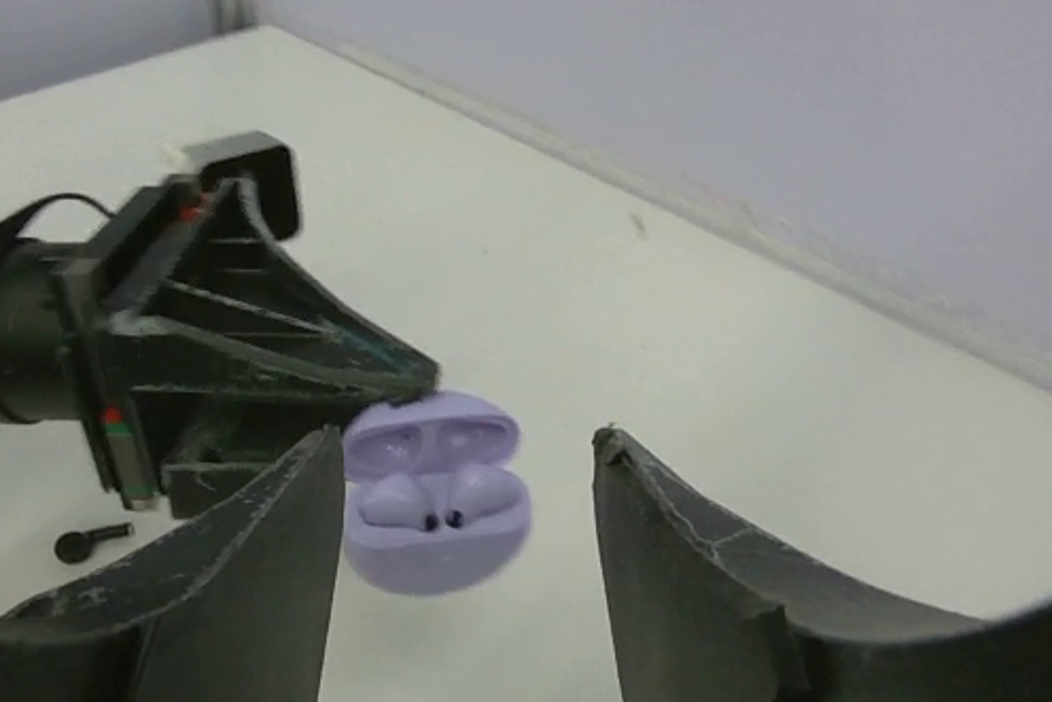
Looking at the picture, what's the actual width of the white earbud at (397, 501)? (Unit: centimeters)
1.7cm.
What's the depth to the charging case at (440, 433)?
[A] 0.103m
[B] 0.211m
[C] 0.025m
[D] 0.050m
B
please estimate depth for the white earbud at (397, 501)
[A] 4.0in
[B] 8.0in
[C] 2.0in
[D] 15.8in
B
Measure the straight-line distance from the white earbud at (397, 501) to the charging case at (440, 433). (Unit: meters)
0.020m.
